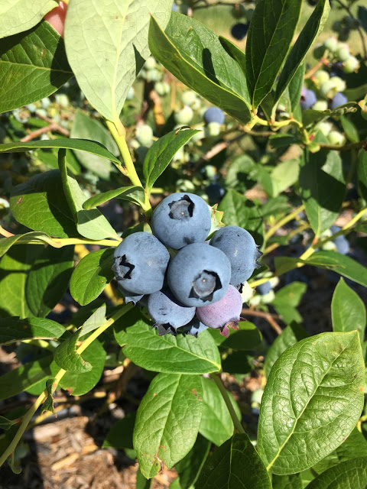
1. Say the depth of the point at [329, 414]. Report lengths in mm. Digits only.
170
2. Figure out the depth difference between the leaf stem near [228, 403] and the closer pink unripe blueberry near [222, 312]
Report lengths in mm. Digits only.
40
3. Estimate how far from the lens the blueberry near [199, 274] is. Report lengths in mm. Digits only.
141
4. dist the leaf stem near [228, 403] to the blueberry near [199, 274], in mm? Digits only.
71
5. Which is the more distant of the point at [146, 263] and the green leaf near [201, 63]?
green leaf near [201, 63]
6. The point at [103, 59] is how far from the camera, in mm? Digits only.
152
